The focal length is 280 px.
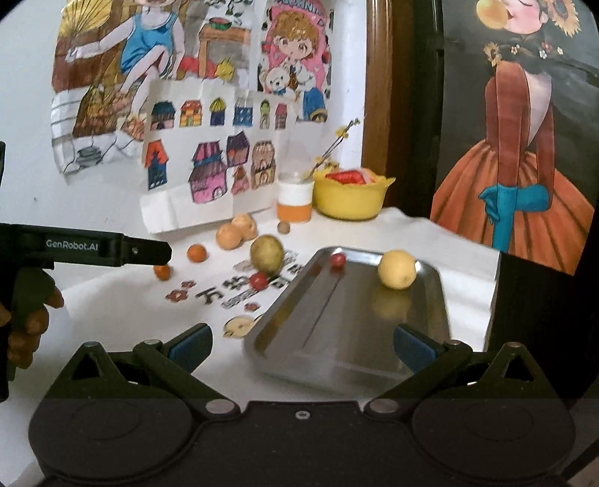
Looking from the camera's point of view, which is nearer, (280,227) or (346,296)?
(346,296)

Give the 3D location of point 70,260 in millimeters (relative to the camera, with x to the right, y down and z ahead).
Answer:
(-138, 1, 124)

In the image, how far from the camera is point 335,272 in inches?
17.04

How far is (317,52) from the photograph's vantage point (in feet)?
1.872

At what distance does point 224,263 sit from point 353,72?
0.652 metres

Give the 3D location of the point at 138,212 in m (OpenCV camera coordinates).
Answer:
(-0.268, -0.075, 0.399)

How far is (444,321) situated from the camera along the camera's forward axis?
0.295 meters

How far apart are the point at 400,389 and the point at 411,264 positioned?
33.2cm

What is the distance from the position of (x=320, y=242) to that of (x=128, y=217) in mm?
352

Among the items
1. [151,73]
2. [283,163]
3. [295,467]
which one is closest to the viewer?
[295,467]

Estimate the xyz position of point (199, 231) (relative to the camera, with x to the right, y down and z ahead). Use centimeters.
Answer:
(-19.4, -5.2, 50.4)

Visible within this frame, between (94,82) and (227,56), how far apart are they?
25.1cm

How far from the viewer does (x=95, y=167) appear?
12.49 inches

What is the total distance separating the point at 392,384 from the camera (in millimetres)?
229

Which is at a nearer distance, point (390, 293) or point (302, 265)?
point (390, 293)

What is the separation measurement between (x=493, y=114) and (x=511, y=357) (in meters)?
0.918

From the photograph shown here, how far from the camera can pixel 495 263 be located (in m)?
0.484

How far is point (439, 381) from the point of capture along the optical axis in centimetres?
6.4

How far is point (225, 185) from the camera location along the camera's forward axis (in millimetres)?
506

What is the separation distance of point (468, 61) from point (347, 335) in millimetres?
916

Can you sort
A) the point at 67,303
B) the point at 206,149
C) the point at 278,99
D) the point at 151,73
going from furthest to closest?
the point at 278,99 → the point at 206,149 → the point at 151,73 → the point at 67,303

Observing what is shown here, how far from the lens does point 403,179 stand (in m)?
0.850

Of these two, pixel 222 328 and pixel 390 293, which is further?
pixel 390 293
